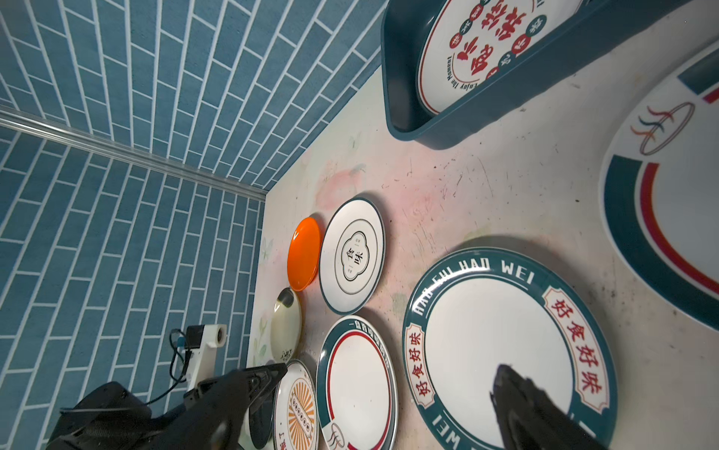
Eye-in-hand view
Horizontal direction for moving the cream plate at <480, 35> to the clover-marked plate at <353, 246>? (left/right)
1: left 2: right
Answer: 1
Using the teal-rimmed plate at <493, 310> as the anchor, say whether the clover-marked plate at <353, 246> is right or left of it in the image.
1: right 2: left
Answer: 2
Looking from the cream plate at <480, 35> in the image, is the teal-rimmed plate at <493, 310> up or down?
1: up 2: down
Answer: 2
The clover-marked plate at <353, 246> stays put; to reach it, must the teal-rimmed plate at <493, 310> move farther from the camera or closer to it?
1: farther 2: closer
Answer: 1
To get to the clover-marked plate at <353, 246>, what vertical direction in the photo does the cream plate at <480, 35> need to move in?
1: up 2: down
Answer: 2
